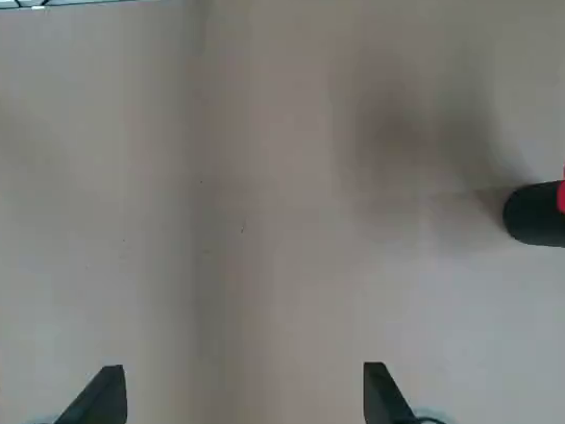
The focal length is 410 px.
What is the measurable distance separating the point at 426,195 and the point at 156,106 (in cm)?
45.7

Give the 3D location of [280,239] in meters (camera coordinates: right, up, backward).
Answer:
(-0.003, -0.044, -0.647)

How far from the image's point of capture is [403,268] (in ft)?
2.131

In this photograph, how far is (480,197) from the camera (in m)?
0.655

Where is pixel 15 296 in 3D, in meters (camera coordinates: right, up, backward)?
(-0.436, -0.138, -0.636)

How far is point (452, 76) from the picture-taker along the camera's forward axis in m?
0.659

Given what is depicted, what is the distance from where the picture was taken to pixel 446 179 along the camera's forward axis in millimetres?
654

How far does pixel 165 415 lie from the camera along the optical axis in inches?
25.03

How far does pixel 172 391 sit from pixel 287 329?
21.1 cm

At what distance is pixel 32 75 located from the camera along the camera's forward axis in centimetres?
64.6

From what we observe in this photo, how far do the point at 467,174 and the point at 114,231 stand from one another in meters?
0.576

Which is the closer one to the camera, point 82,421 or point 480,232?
point 82,421

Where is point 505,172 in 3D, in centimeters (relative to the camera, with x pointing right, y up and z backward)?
(35.6, 6.3, -65.6)

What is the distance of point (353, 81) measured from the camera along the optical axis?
656 mm

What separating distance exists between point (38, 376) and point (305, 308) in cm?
45.0

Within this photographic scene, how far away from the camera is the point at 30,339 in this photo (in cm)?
63.4

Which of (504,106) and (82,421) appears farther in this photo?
(504,106)

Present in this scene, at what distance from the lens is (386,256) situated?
65.0 centimetres

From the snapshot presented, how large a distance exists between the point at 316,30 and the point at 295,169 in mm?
226

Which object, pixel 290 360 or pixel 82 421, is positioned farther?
pixel 290 360

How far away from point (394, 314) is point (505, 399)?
22.6cm
